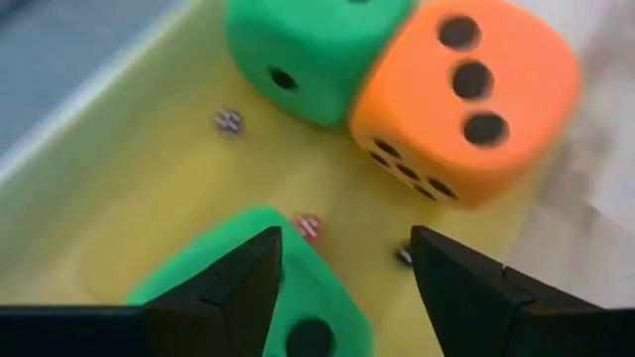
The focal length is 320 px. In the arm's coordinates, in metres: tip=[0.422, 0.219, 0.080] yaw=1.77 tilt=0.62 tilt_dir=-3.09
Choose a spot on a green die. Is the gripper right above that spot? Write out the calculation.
Green die: at (310, 288)
Going straight down, the gripper lands at: (321, 251)
Error right in the picture ~ -0.013 m
Error up in the picture ~ -0.017 m
Picture right, in the arm's axes = (cos(yaw), sin(yaw)) = (cos(1.77), sin(1.77)) = (-0.198, 0.980)
Picture up, in the arm's axes = (-sin(yaw), cos(yaw)) = (-0.980, -0.198)
Move = error right * picture right + error up * picture up = -0.013 * (-0.198, 0.980) + (-0.017) * (-0.980, -0.198) = (0.019, -0.009) m
Target = tip + move = (0.422, 0.219) + (0.019, -0.009) = (0.441, 0.210) m
Distance to move = sqrt(0.019**2 + (-0.009)**2) = 0.021 m
Lined up (within 0.02 m)? 0.021 >= 0.02, so no
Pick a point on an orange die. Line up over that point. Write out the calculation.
Orange die: at (466, 94)
Going straight down, the gripper lands at: (321, 251)
Error right in the picture ~ 0.053 m
Error up in the picture ~ 0.061 m
Picture right, in the arm's axes = (cos(yaw), sin(yaw)) = (cos(1.77), sin(1.77)) = (-0.198, 0.980)
Picture up, in the arm's axes = (-sin(yaw), cos(yaw)) = (-0.980, -0.198)
Move = error right * picture right + error up * picture up = 0.053 * (-0.198, 0.980) + 0.061 * (-0.980, -0.198) = (-0.070, 0.040) m
Target = tip + move = (0.422, 0.219) + (-0.070, 0.040) = (0.352, 0.259) m
Distance to move = sqrt((-0.070)**2 + 0.040**2) = 0.081 m
Lined up before moving (within 0.02 m)? 0.081 >= 0.02, so no
